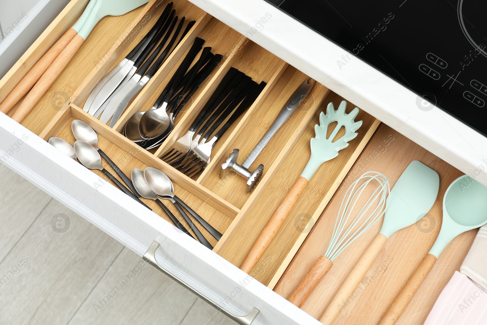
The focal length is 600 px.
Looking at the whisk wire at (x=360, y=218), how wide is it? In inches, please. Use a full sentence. The estimated width of the whisk wire at (x=360, y=218) is 2.3 in.
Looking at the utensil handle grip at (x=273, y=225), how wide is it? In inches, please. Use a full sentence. The estimated width of the utensil handle grip at (x=273, y=225) is 0.8 in.
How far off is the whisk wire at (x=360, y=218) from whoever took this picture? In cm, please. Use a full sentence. Seen from the camera, the whisk wire at (x=360, y=218) lies at a depth of 89.4 cm.
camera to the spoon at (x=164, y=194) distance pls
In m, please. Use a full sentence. The depth of the spoon at (x=164, y=194) is 0.905 m.
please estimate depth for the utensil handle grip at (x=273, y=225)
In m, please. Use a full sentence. The camera is separated from the utensil handle grip at (x=273, y=225) by 0.878 m.
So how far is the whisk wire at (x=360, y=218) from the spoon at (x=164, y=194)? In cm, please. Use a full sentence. Measured in 3D, the distance from the whisk wire at (x=360, y=218) to the spoon at (x=164, y=194) is 29.3 cm.
